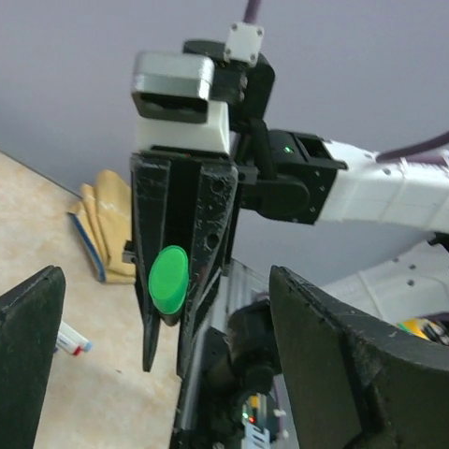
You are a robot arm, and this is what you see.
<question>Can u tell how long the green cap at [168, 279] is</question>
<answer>3.2 centimetres</answer>
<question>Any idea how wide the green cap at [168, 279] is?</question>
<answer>1.8 centimetres</answer>
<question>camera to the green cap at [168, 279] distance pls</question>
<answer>18.1 centimetres</answer>
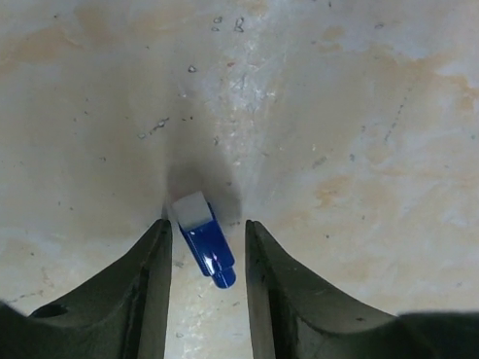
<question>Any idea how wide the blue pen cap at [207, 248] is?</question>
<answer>1.3 centimetres</answer>
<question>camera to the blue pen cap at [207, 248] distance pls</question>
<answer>15.0 centimetres</answer>
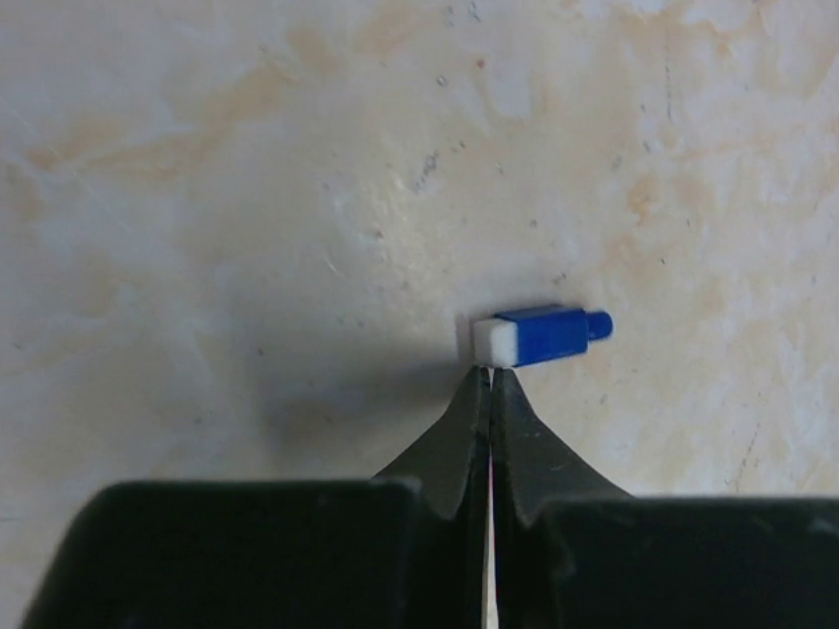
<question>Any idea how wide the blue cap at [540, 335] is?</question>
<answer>1.4 centimetres</answer>
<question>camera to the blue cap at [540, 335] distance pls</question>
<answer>15.1 centimetres</answer>
